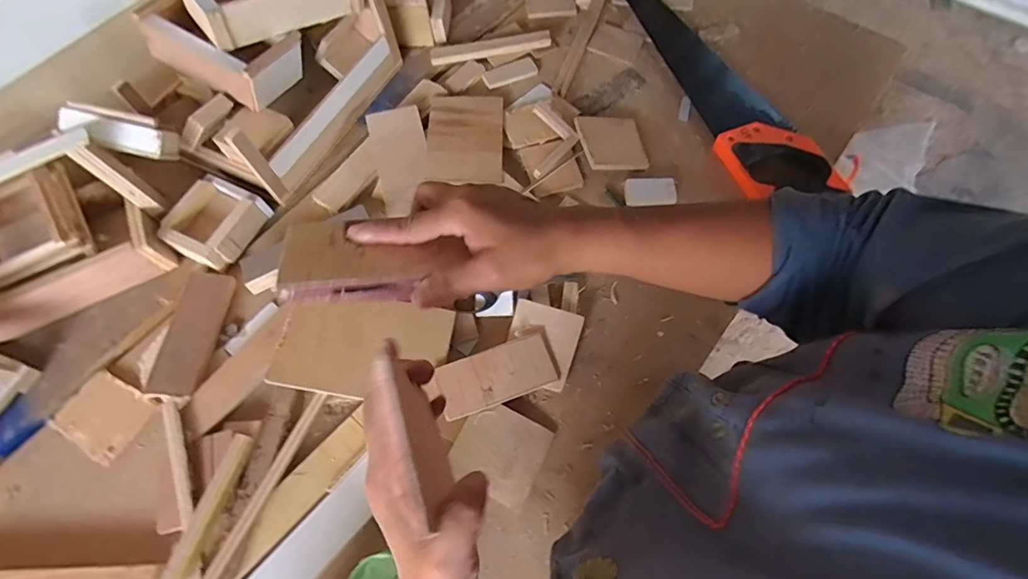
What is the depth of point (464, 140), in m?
0.652
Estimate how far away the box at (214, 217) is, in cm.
59.9
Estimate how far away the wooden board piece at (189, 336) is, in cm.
54.7
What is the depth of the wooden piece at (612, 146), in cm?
64.3
